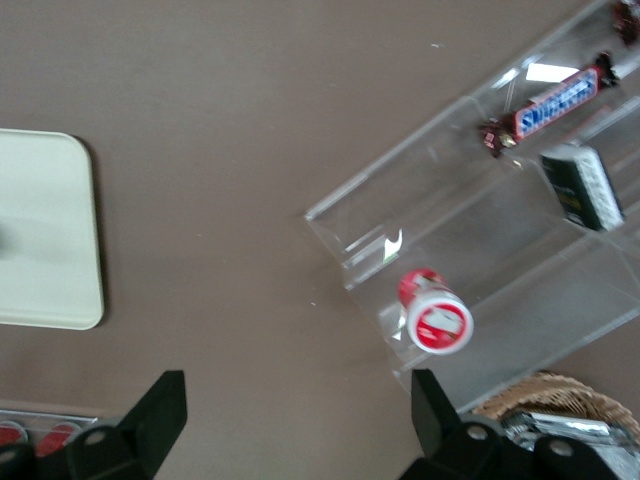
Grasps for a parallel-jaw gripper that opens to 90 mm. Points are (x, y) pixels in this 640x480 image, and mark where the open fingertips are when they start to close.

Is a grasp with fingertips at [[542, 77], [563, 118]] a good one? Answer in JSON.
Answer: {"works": true}

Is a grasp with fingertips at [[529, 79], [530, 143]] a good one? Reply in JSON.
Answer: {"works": false, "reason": "blocked"}

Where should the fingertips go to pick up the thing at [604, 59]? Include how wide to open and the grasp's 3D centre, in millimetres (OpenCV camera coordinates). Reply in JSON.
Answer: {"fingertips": [[525, 82], [561, 124]], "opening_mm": 64, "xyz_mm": [244, -152, 424]}

